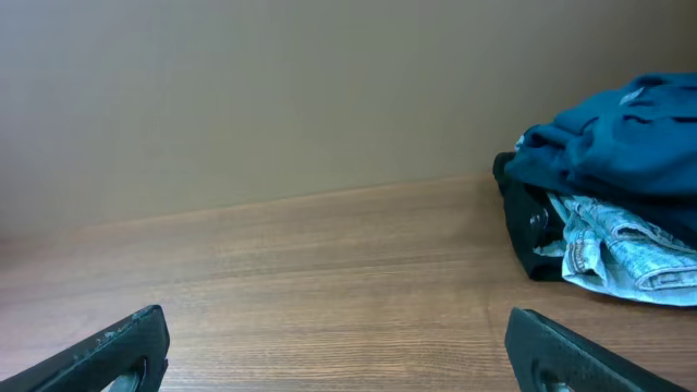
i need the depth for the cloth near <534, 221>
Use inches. 14.8 in.
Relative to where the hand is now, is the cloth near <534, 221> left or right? Right.
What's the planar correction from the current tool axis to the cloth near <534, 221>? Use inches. 7.9 in right, then 4.4 in down.
